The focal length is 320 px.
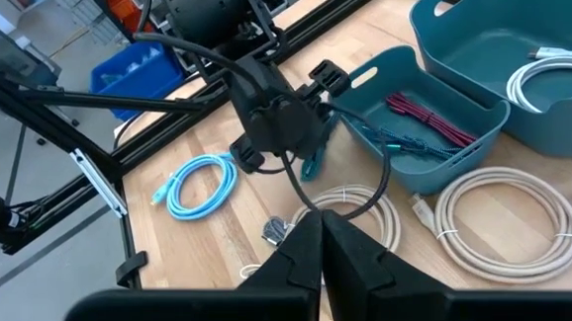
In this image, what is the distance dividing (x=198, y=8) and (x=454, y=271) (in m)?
0.366

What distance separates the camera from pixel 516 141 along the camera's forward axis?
1.305ft

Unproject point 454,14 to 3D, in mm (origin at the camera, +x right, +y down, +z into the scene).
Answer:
(247, -214, 468)

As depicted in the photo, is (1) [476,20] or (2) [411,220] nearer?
(2) [411,220]

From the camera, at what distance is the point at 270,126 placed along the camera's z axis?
0.953 feet

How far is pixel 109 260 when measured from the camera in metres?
1.785

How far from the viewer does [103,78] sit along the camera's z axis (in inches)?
94.94

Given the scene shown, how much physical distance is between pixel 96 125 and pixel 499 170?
300.1 cm

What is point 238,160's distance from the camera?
41.9 centimetres

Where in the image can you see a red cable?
(434, 121)

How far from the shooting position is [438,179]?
36.7 centimetres

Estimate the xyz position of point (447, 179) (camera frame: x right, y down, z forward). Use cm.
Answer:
(19.1, 2.2, 37.5)

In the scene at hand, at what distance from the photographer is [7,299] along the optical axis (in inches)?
75.09

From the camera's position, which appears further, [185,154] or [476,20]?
[185,154]

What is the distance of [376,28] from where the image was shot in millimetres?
644

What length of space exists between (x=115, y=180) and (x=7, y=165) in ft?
10.778

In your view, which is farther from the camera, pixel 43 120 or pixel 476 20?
pixel 43 120

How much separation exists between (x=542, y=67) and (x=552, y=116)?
5.87 inches
